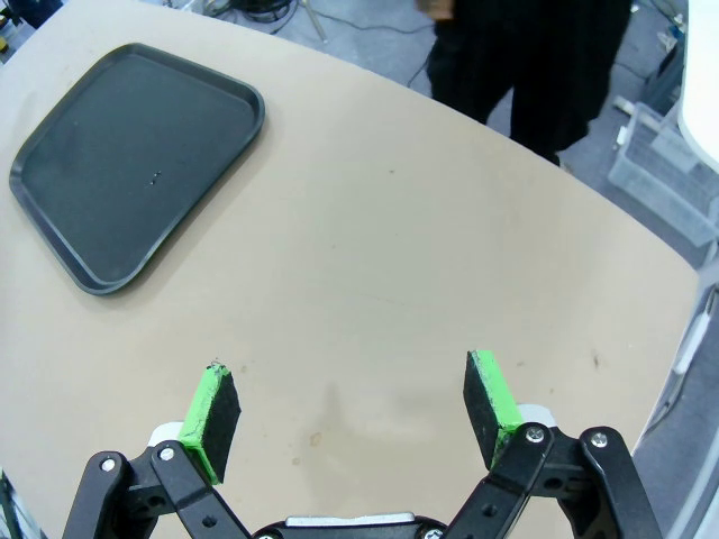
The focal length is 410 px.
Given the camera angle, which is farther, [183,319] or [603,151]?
[603,151]

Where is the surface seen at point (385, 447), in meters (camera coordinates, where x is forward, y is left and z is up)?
(0.280, -0.016, -0.124)

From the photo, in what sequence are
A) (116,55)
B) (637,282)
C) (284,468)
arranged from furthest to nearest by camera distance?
(116,55) → (637,282) → (284,468)

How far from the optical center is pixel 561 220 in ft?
1.098

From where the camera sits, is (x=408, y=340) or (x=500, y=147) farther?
(x=500, y=147)

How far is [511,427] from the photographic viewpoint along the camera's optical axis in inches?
3.62

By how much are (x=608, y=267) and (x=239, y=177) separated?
35.1 cm

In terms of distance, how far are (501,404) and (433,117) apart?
13.68 inches

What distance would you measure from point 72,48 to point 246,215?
1.754 feet

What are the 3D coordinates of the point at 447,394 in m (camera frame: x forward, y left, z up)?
(0.289, -0.062, -0.087)

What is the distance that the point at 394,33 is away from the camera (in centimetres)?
184.1

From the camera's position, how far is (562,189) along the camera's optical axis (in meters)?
0.347

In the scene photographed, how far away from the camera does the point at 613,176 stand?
1400 millimetres

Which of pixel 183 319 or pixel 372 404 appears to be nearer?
pixel 372 404

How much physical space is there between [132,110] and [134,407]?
34.7 cm

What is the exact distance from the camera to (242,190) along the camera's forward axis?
0.368 metres

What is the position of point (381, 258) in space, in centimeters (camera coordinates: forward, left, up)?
(33.2, -1.4, 1.5)

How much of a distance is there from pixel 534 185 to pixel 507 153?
43 mm

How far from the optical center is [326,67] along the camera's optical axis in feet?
1.390

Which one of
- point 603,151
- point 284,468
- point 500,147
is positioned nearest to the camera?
point 284,468

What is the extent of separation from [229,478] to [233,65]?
0.447m

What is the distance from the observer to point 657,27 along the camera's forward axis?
186.8cm

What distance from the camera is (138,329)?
1.059 feet
